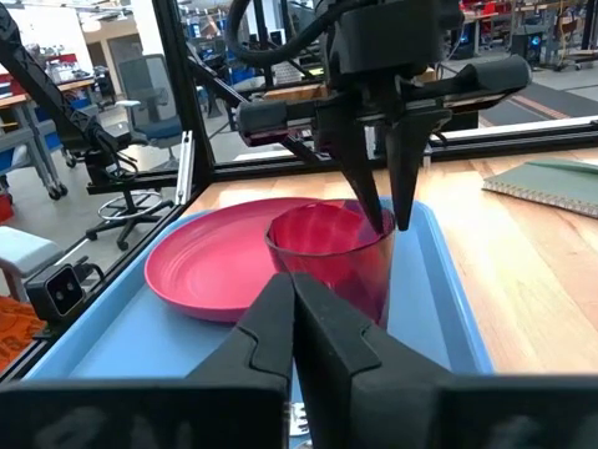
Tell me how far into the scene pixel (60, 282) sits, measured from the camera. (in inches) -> 16.0 in
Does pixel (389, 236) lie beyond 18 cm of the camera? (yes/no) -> Yes
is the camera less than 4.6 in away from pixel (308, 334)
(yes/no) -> Yes
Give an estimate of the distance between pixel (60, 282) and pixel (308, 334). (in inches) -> 16.3 in
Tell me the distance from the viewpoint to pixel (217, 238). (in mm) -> 529 mm
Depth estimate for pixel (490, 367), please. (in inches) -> 10.7 in
